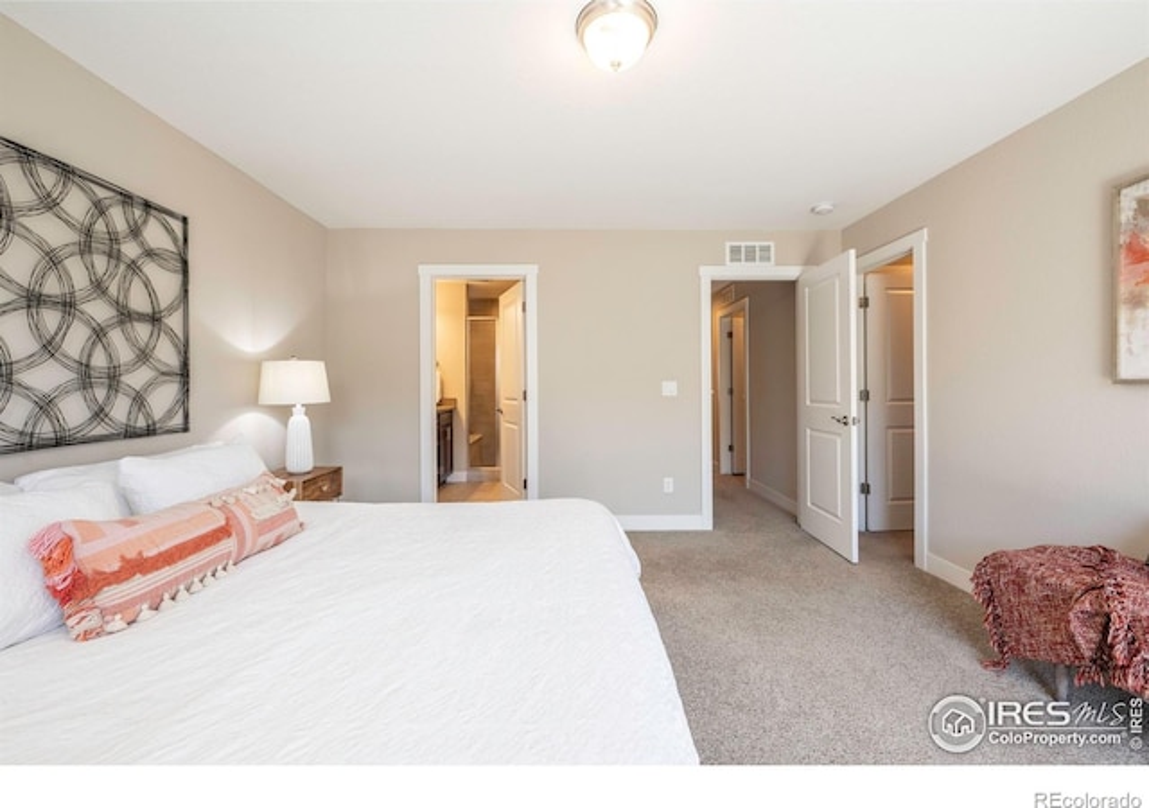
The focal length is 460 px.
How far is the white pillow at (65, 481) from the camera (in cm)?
141.7
